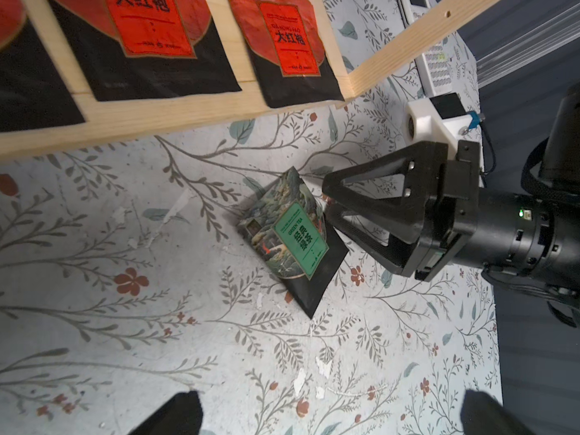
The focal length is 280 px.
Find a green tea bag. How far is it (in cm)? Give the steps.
Pixel: (294, 240)
Edge pixels: (263, 195), (330, 280)
Span in the image = √((330 − 263)² + (280 − 195)²) = 108 px
Actual span ≈ 8.7 cm
Distance = focal length × actual span ÷ span in the image = 280 × 8.7 ÷ 108 = 22.6 cm
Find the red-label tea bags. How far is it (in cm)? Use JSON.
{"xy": [150, 30], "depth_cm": 14.3}
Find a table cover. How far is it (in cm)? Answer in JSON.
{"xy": [59, 257], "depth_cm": 13.1}
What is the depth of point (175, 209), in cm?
16.7
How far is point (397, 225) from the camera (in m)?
0.182
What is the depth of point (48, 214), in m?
0.130
